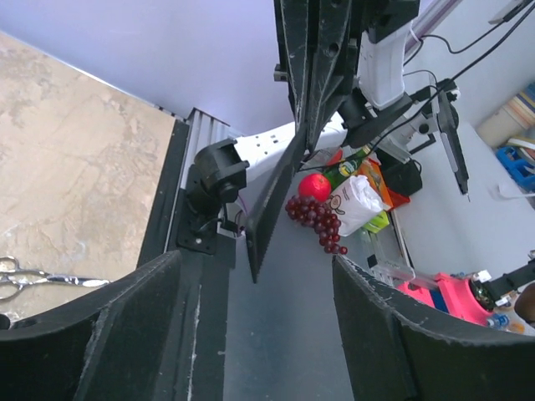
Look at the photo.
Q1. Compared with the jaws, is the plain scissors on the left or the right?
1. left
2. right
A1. 1

